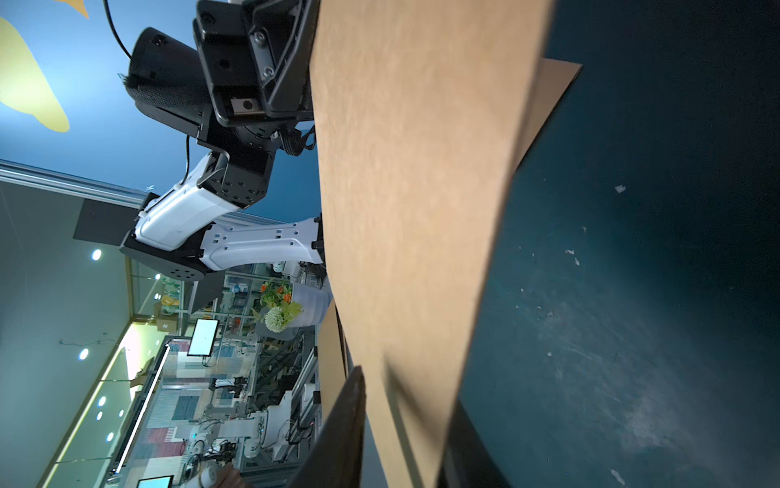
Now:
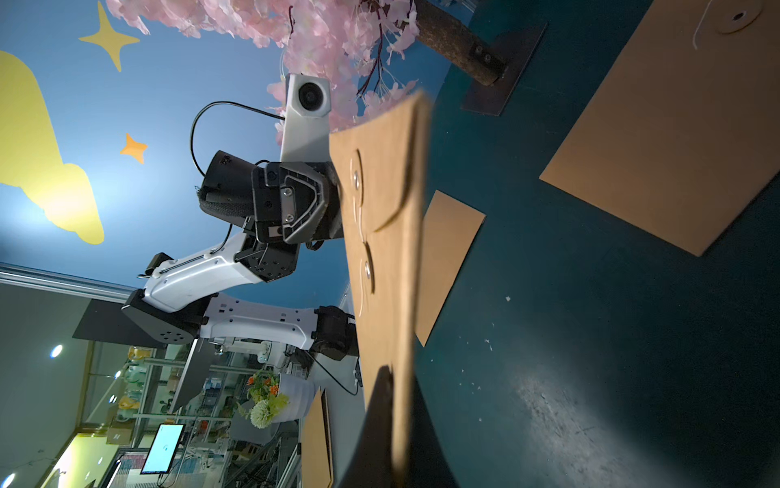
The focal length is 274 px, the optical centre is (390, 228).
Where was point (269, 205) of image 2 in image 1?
moved
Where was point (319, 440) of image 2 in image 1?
[335, 346]
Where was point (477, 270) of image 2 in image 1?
[555, 154]
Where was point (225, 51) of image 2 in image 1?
out of view
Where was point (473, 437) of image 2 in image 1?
[532, 373]
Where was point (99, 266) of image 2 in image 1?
[75, 160]
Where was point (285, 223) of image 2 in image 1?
moved
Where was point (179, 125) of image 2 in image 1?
out of view
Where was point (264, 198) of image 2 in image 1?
moved
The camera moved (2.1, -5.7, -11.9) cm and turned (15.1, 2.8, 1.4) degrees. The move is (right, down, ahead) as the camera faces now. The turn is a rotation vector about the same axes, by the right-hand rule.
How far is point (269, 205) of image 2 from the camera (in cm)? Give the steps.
Match in image 1: it moved, so can't triangulate
Depth ≈ 25.0 cm
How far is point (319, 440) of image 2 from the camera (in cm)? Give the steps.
Match in image 1: (335, 346)
Lens distortion: small, but non-square pixels can throw off triangulation
Depth ≈ 72.4 cm
